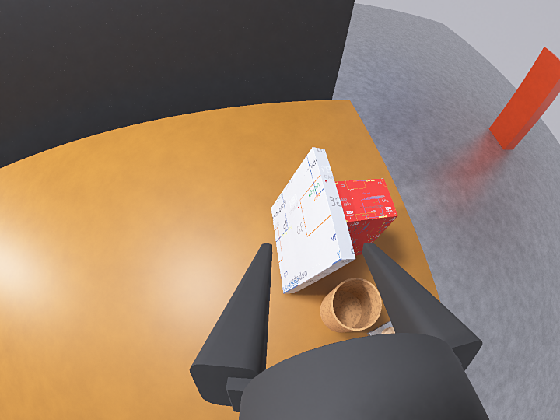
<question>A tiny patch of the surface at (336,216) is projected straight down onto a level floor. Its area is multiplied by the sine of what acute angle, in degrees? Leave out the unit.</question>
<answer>72</answer>
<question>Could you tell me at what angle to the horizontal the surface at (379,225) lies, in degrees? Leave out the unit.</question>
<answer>90</answer>
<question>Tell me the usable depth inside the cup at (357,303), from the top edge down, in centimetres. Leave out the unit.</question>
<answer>7.2</answer>
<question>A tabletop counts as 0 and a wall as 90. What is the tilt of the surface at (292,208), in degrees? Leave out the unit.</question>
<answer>72</answer>
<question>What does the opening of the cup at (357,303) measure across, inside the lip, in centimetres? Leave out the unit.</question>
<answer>6.8</answer>
